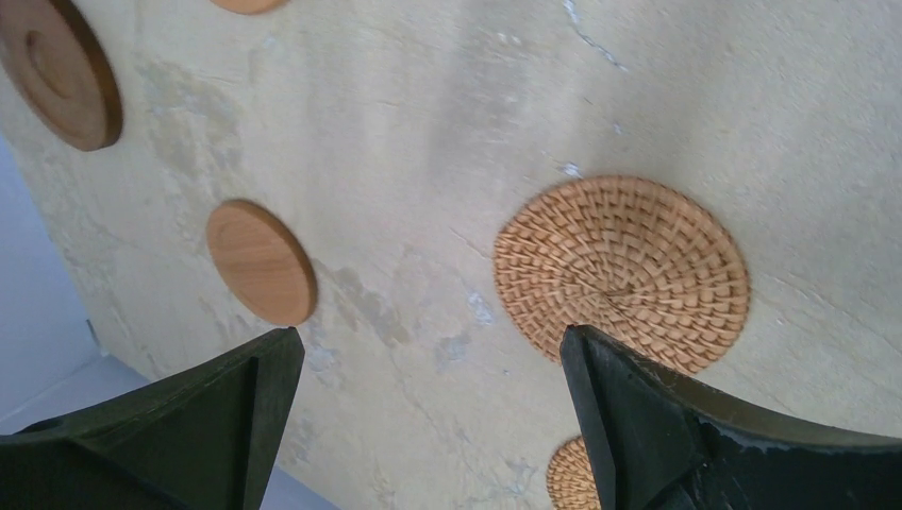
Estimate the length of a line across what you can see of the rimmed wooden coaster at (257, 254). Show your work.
True span ~ 8.7 cm
Opposite edges: (219, 207), (306, 319)
Span in the image = sqrt((306 - 219)**2 + (319 - 207)**2) = 142 px
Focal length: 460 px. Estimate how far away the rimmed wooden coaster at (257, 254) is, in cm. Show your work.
Depth = focal length * true span / span in the image = 460 * 8.7 / 142 = 28.2 cm
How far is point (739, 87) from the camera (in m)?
0.14
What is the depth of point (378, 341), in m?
0.28
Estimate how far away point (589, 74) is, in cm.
15.4
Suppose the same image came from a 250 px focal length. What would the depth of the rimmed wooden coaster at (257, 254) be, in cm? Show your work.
Depth = focal length * true span / span in the image = 250 * 8.7 / 142 = 15.3 cm
